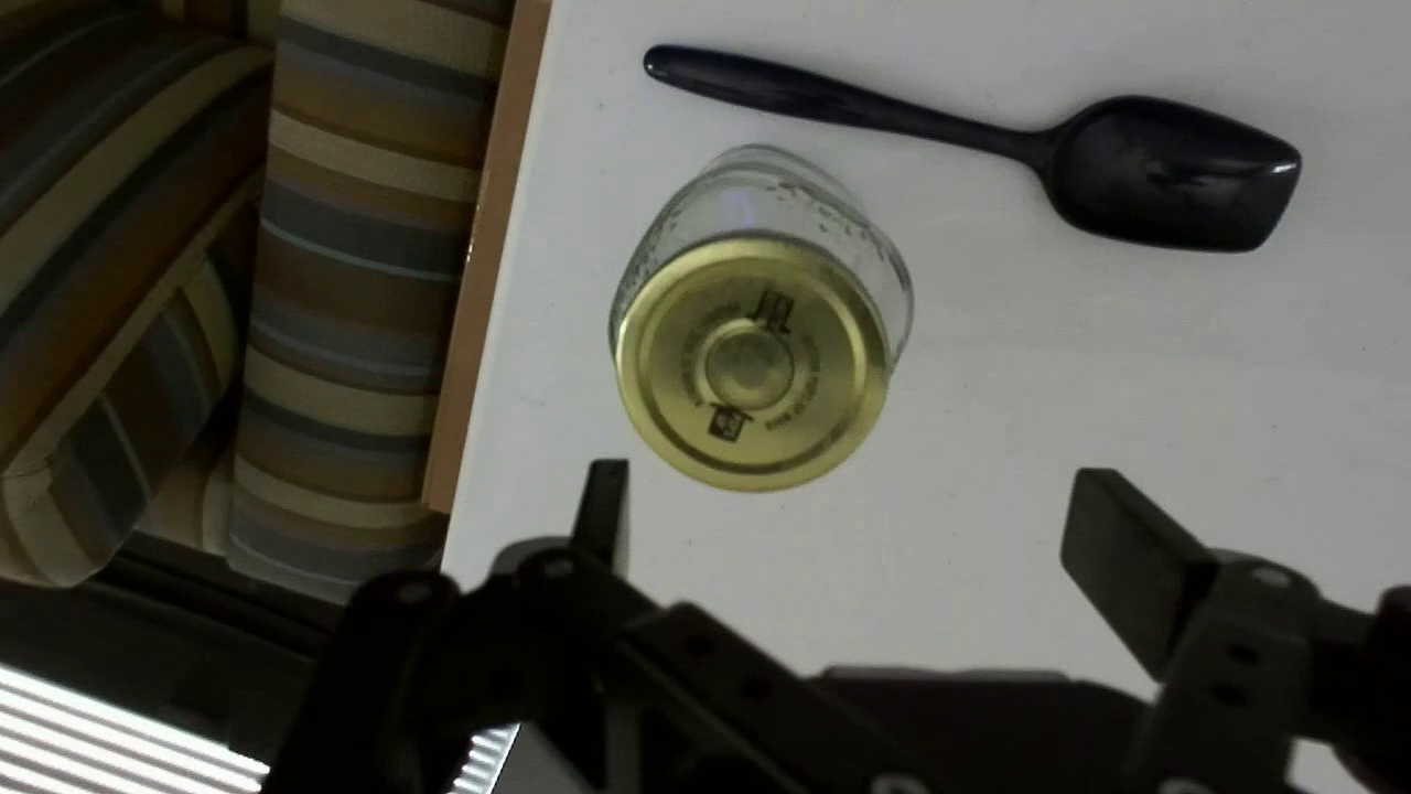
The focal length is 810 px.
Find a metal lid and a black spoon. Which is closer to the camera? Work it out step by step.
Metal lid: at (753, 364), depth: about 18.6 cm
Black spoon: at (973, 131), depth: about 32.4 cm
Comparison: 18.6 < 32.4
Closer: metal lid
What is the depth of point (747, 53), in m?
0.33
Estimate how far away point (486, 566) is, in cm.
43.4
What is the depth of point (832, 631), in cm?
42.7
